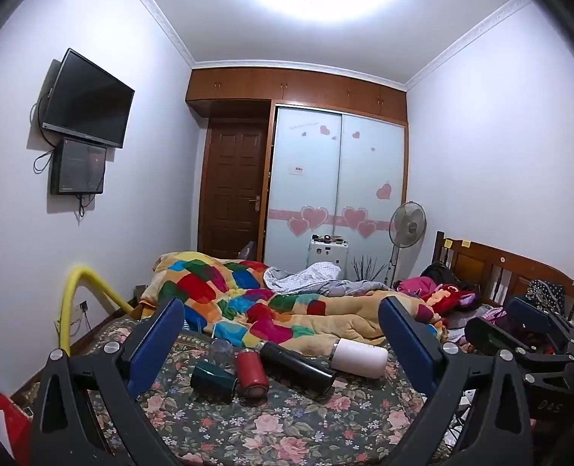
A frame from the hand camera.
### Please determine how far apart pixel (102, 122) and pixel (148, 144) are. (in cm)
My estimate is 73.2 centimetres.

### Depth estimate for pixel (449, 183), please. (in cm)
156.0 centimetres from the camera.

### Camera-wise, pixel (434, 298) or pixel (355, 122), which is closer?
That's pixel (434, 298).

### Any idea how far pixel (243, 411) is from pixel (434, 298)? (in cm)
About 116.7 centimetres apart.

